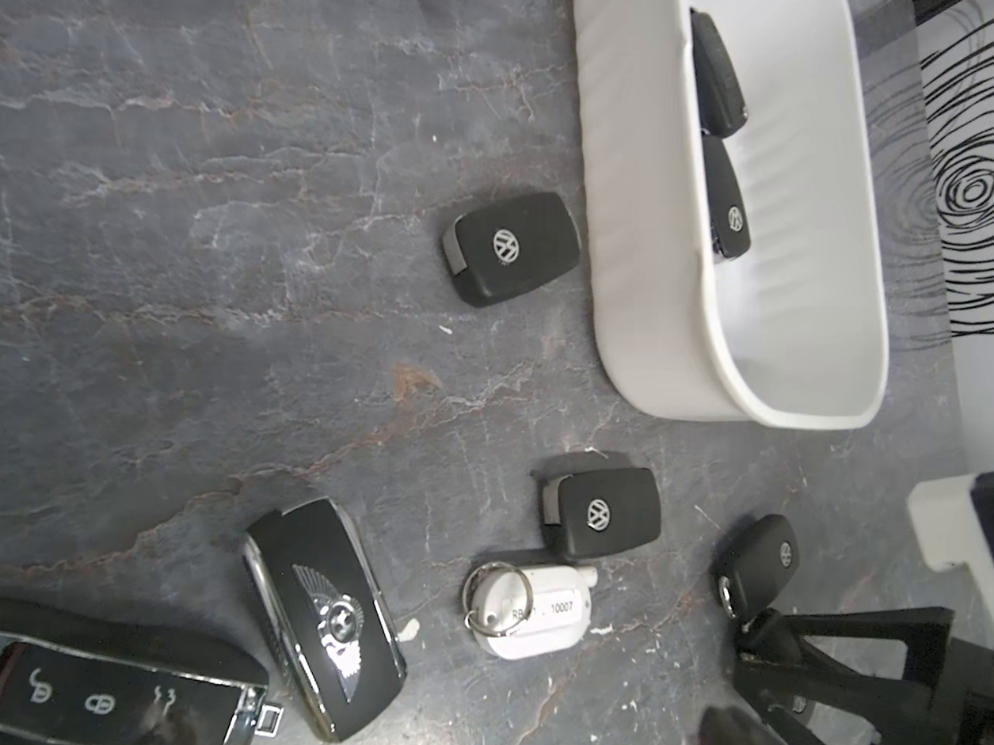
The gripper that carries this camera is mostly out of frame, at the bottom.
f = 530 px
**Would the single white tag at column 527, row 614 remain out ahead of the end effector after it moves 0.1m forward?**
no

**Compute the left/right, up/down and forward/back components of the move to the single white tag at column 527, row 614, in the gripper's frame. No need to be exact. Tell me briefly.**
Go 0.03m to the right, 0.05m down and 0.08m forward.

